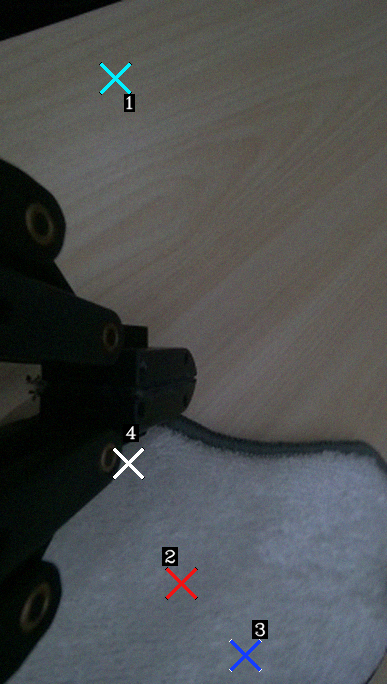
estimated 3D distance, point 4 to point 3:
86 mm
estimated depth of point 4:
118 mm
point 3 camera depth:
129 mm
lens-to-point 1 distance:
129 mm
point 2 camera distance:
122 mm
